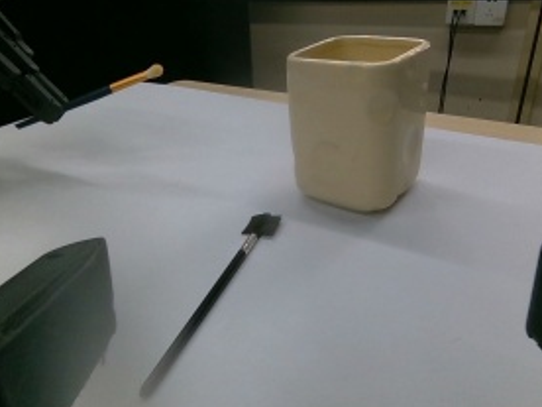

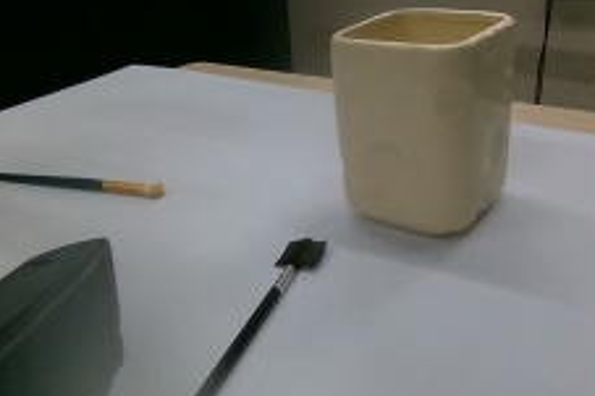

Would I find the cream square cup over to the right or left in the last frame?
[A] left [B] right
B
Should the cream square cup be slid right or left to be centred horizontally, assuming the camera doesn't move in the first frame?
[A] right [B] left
B
